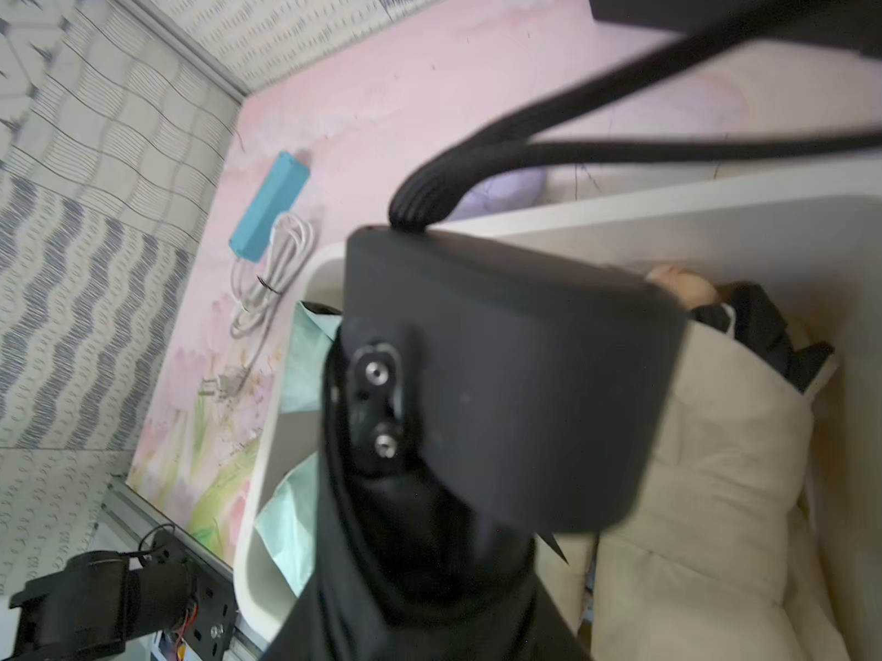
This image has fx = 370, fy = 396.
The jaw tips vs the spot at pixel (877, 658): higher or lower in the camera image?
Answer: In the camera image, the jaw tips appear higher than the spot at pixel (877, 658).
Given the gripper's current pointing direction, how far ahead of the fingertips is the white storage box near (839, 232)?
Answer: The white storage box near (839, 232): 2.7 inches.
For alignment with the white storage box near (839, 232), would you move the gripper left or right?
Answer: Right, I think.
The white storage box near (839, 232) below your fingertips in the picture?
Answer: No.
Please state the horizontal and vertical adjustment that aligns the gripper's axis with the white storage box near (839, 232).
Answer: It's 5.8 inches right and 2.2 inches up in the gripper's frame.
